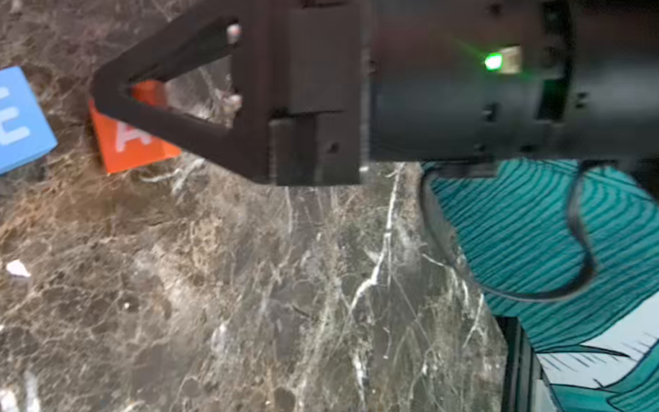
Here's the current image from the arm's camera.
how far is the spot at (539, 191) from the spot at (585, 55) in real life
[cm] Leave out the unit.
39.6
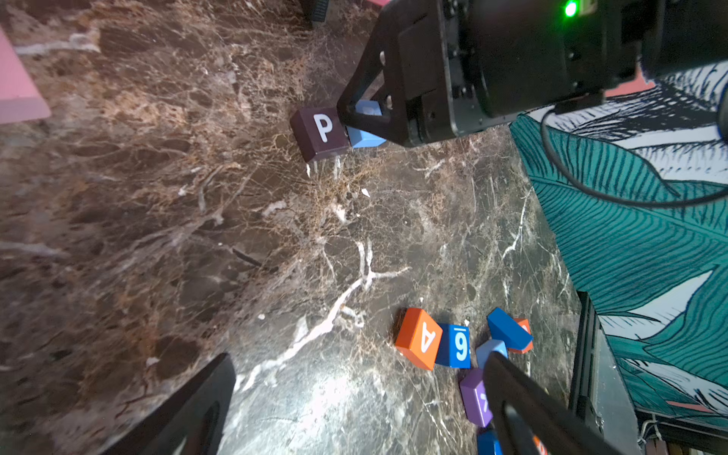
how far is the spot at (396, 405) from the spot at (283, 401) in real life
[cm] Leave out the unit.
8.5
